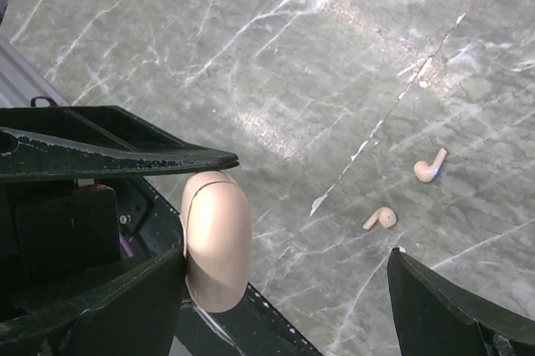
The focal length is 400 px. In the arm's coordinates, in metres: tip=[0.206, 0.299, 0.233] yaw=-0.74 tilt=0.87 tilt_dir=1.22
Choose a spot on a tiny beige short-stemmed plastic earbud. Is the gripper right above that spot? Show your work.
Tiny beige short-stemmed plastic earbud: at (425, 172)
Where the gripper would land: (397, 210)
Error right in the picture ≈ 0.024 m
Error up in the picture ≈ 0.033 m
Picture right, in the arm's axes = (cos(yaw), sin(yaw)) = (cos(-0.74), sin(-0.74)) = (0.738, -0.674)
Picture up, in the arm's axes = (-sin(yaw), cos(yaw)) = (0.674, 0.738)
Move = error right × picture right + error up × picture up = 0.024 × (0.738, -0.674) + 0.033 × (0.674, 0.738) = (0.040, 0.008) m
Target = tip + move = (0.206, 0.299) + (0.040, 0.008) = (0.246, 0.307) m
Distance to move = √(0.040² + 0.008²) = 0.041 m
Lined up (within 0.02 m)? 0.041 ≥ 0.02, so no
